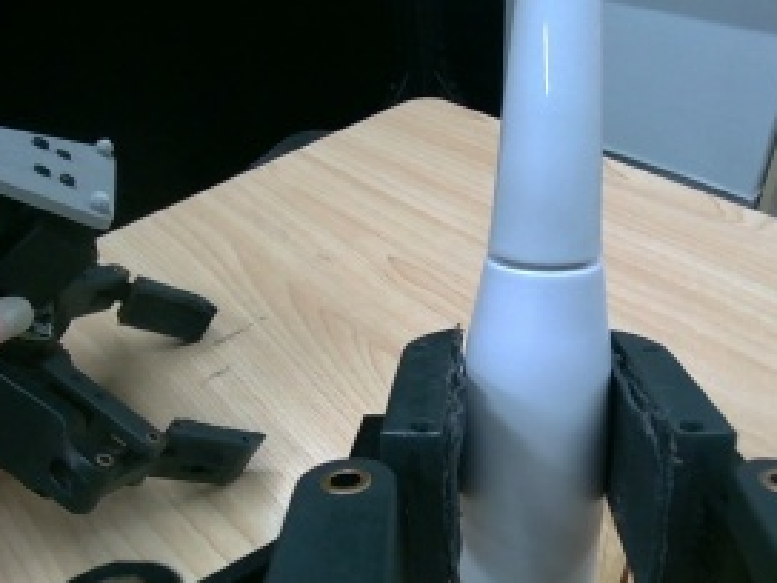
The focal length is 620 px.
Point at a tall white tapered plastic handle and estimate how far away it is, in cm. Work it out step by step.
Position in the image: (541, 327)
Opposite edges: (467, 340), (609, 345)
Span in pixels = sqrt((609 - 467)^2 + (345 - 340)^2) = 142 px
Physical span: about 2.1 cm
Distance from the camera = focal length * physical span / span in pixels = 620 * 2.1 / 142 = 9.2 cm
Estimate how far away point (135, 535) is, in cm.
23.9
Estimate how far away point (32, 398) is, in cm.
18.9
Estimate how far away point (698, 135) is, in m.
1.355
